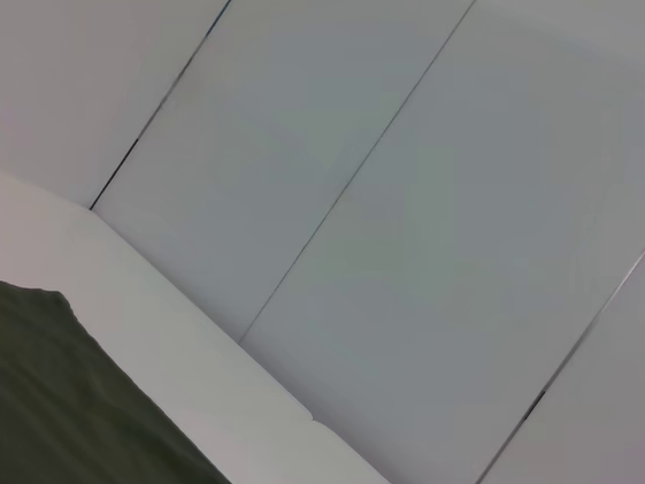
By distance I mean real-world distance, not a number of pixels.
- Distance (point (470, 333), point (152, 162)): 0.625 m
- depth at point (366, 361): 0.977 m
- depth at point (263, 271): 1.081 m
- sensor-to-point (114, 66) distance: 1.127 m
